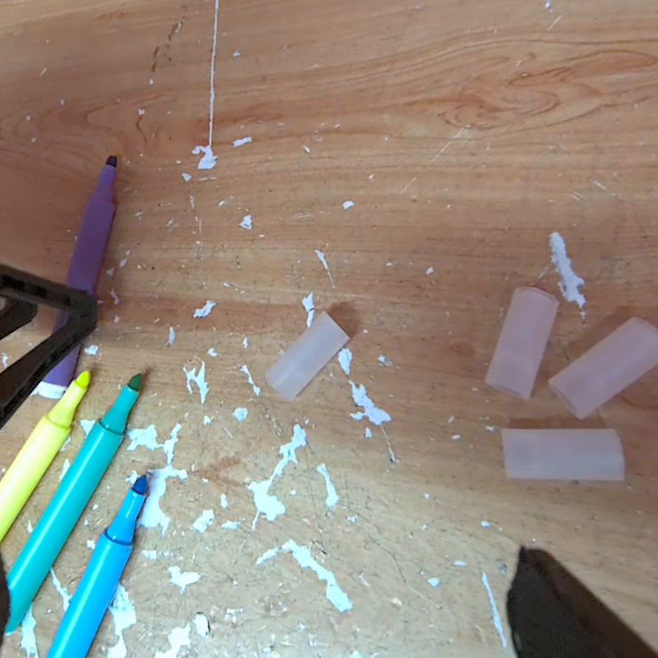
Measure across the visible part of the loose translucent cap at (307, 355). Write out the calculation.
Physical size ≈ 3.7 cm
Edge pixels: (274, 390), (338, 324)
Size in the image = √((338 − 274)² + (390 − 324)²) = 92 px
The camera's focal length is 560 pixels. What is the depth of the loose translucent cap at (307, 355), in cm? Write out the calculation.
Depth = focal length × physical size / size in the image = 560 × 3.7 / 92 = 22.5 cm
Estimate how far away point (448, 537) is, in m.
0.203
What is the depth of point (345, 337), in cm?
23.2
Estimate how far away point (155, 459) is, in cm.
25.6
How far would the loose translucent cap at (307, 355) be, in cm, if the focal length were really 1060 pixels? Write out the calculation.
Depth = focal length × physical size / size in the image = 1060 × 3.7 / 92 = 42.6 cm
